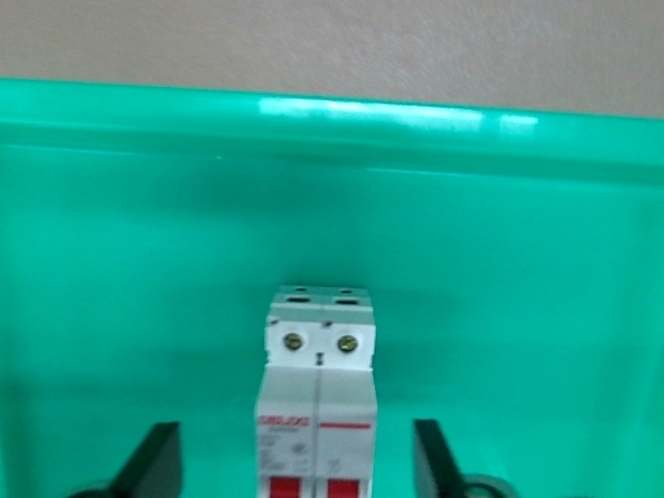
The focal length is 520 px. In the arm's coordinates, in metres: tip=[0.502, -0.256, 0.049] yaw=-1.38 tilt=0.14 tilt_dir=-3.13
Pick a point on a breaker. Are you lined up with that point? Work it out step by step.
Breaker: pixel (315, 415)
Spot straight below the gripper: (295, 439)
Gap right in the image ≈ 0.007 m
Gap up in the image ≈ 0.014 m
Image right, in the arm's axes = (cos(yaw), sin(yaw)) = (cos(-1.38), sin(-1.38)) = (0.190, -0.982)
Image up, in the arm's axes = (-sin(yaw), cos(yaw)) = (0.982, 0.190)
Move = gap right × image right + gap up × image up = 0.007 × (0.190, -0.982) + 0.014 × (0.982, 0.190) = (0.015, -0.004) m
Goal = tip + move = (0.502, -0.256) + (0.015, -0.004) = (0.517, -0.260) m
Length of the move = √(0.015² + (-0.004)²) = 0.016 m
Lined up (within 0.02 m)? 0.016 < 0.02, so yes
